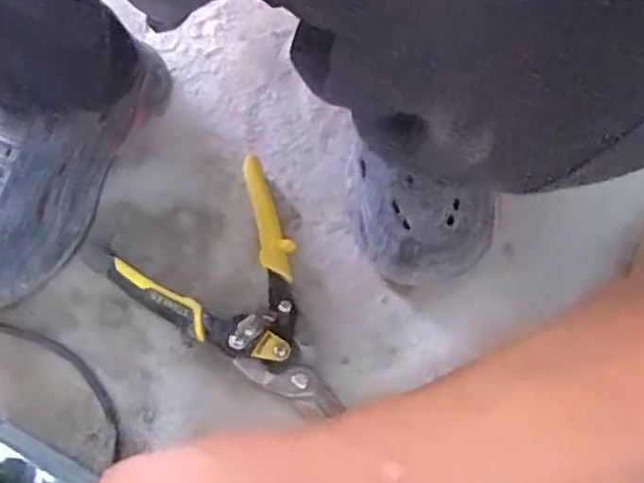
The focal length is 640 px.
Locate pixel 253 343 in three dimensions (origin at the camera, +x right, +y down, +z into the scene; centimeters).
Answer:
(-4.9, 7.3, 45.8)

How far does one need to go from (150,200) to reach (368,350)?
219mm

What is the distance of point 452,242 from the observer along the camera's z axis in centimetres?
48.6

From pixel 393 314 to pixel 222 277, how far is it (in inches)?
5.45

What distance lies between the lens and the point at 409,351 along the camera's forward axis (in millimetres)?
487

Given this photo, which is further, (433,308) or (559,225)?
(559,225)

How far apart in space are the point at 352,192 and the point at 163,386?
0.707 ft

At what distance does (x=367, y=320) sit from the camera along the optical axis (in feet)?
1.634

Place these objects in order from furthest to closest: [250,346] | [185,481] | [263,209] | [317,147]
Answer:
[317,147], [263,209], [250,346], [185,481]

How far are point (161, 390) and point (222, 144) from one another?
0.713ft

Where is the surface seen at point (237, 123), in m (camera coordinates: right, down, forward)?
(-0.076, -0.105, 0.575)

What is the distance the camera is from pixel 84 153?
1.663ft

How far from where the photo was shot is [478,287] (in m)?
0.511

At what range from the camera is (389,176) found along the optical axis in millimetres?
494

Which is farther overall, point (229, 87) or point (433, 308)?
point (229, 87)

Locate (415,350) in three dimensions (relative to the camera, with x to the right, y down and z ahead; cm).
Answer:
(7.1, 8.2, 48.7)

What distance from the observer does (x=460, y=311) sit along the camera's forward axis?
49.9cm

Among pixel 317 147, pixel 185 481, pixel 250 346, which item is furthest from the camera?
pixel 317 147

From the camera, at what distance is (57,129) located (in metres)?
0.480

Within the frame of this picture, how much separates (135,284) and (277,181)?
5.80 inches

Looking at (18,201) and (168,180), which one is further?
(168,180)

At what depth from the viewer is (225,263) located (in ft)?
1.696

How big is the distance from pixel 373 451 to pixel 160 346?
277 millimetres
